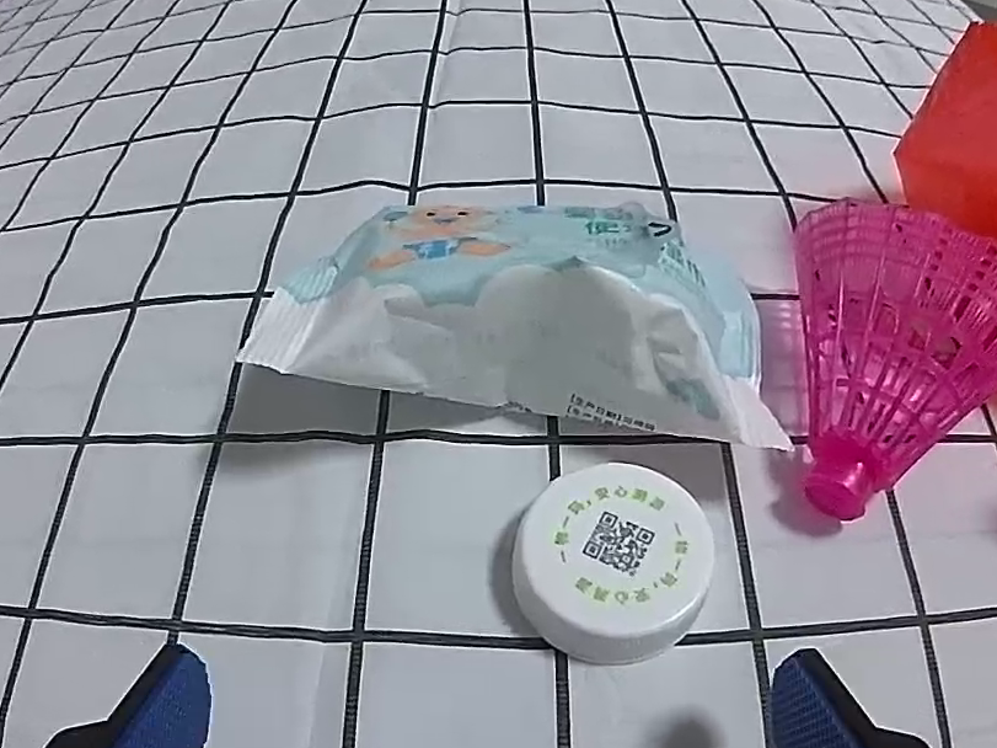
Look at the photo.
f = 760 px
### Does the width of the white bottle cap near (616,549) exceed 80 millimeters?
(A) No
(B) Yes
A

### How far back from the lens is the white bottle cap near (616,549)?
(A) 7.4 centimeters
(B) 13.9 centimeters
B

